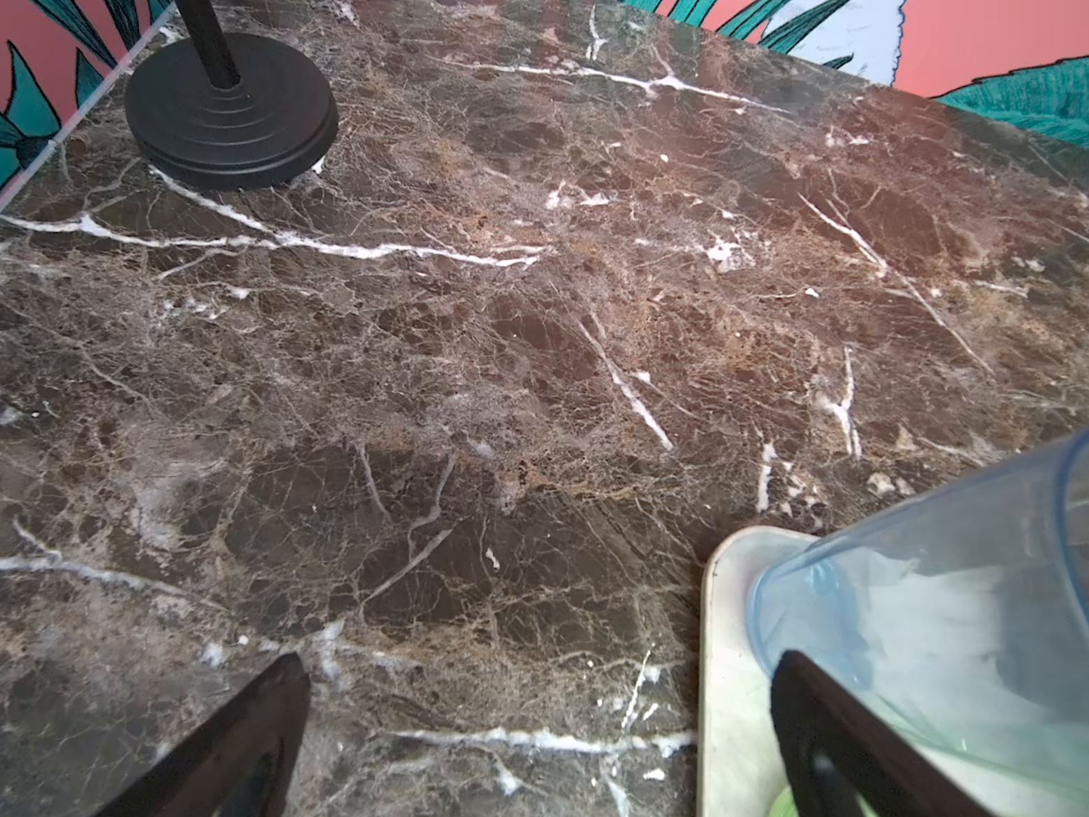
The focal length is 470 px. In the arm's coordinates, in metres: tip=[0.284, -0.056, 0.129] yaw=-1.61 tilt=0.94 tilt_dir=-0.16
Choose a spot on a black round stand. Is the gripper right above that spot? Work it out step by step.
Black round stand: pixel (233, 112)
Spot straight below the gripper: (481, 669)
Gap right in the image ≈ -0.157 m
Gap up in the image ≈ 0.267 m
Image right, in the arm's axes = (cos(yaw), sin(yaw)) = (cos(-1.61), sin(-1.61)) = (-0.039, -0.999)
Image up, in the arm's axes = (-sin(yaw), cos(yaw)) = (0.999, -0.039)
Move = gap right × image right + gap up × image up = -0.157 × (-0.039, -0.999) + 0.267 × (0.999, -0.039) = (0.273, 0.146) m
Goal = tip + move = (0.284, -0.056) + (0.273, 0.146) = (0.557, 0.090) m
Length of the move = √(0.273² + 0.146²) = 0.310 m
Lined up (within 0.02 m)? 0.310 ≥ 0.02, so no
